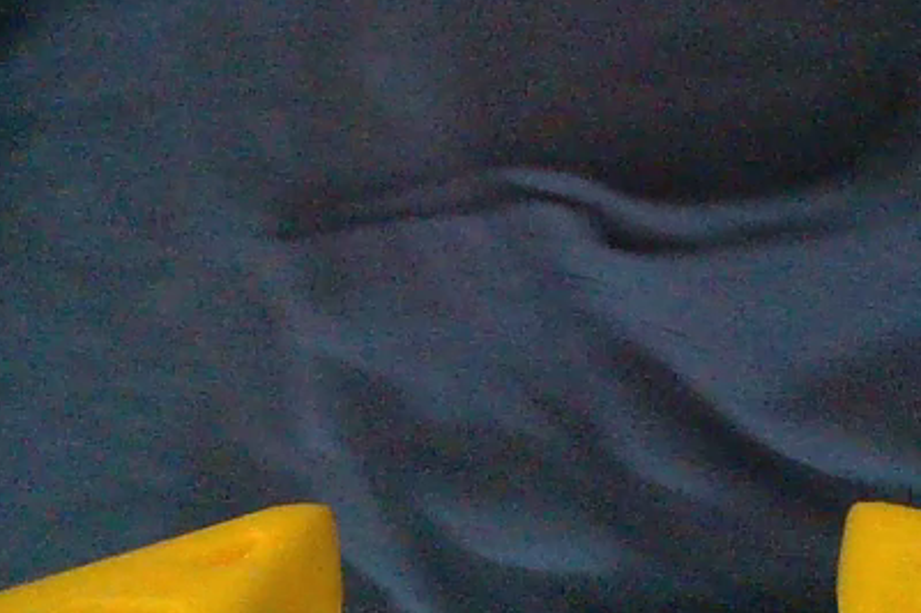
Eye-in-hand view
> offset fingertips→the navy garment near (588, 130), gripper frame, all three axes
Report lengths in m.
0.001 meters left, 0.012 meters up and 0.090 meters forward.
